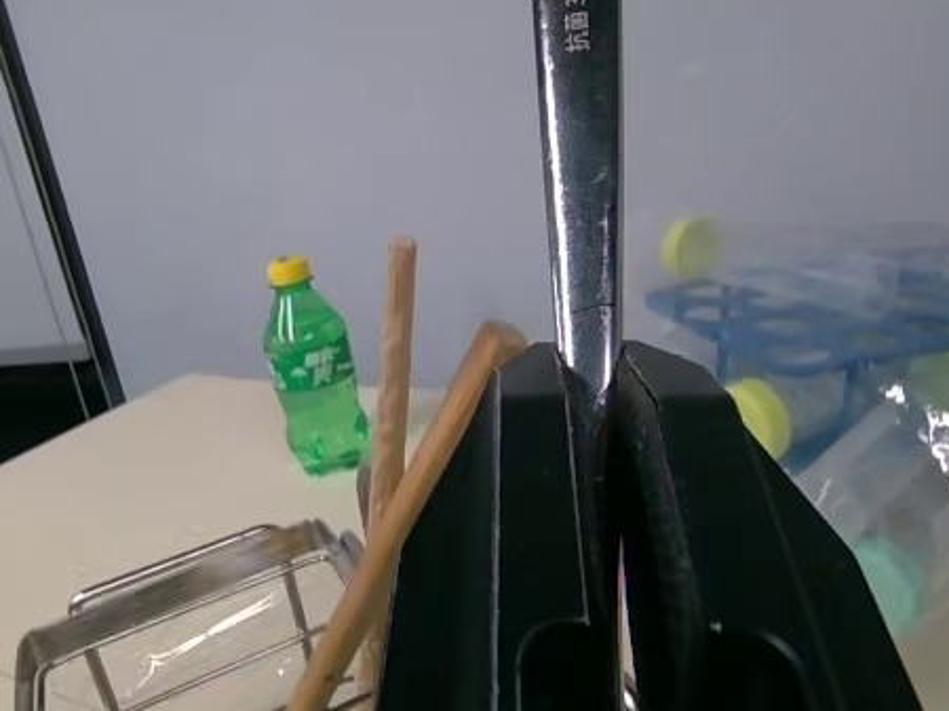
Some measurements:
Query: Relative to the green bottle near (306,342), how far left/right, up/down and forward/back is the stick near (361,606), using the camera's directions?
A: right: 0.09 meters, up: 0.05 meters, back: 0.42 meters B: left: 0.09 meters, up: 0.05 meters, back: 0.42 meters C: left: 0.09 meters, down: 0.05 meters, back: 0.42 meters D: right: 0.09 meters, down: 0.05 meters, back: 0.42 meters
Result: D
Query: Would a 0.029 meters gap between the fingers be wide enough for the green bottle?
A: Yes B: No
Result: B
